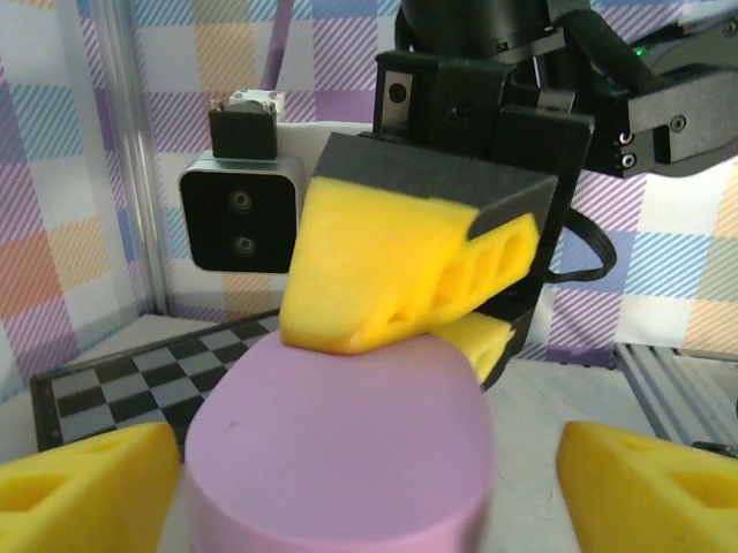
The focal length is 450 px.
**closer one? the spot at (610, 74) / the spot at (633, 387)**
the spot at (610, 74)

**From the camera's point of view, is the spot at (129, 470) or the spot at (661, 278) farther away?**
the spot at (661, 278)

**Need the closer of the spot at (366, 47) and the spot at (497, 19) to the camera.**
the spot at (497, 19)

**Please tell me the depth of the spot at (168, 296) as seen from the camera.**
79.2 centimeters

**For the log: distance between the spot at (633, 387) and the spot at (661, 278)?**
15.9 centimeters

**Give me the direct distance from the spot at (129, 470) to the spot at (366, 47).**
61.7 centimeters

